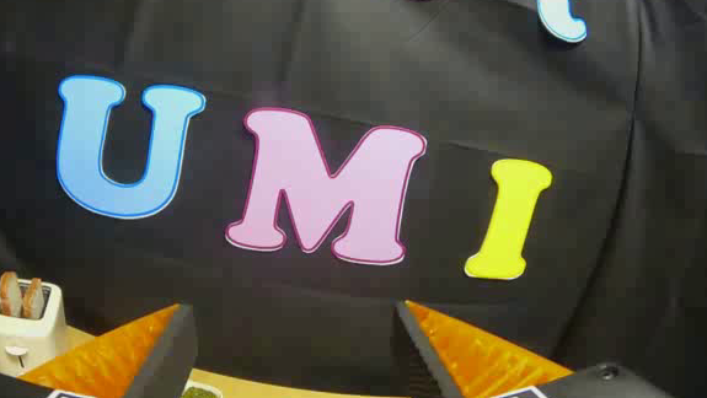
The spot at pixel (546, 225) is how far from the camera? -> around 86.8 centimetres
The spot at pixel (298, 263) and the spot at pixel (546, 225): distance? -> around 56.7 centimetres
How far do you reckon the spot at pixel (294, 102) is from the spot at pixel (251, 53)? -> around 14.1 centimetres
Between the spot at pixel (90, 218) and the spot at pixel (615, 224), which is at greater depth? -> the spot at pixel (615, 224)
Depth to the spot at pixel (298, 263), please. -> around 77.4 centimetres
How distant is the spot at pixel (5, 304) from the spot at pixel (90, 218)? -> around 30.2 centimetres
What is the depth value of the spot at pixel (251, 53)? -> around 70.6 centimetres
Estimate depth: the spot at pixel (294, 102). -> around 73.3 centimetres
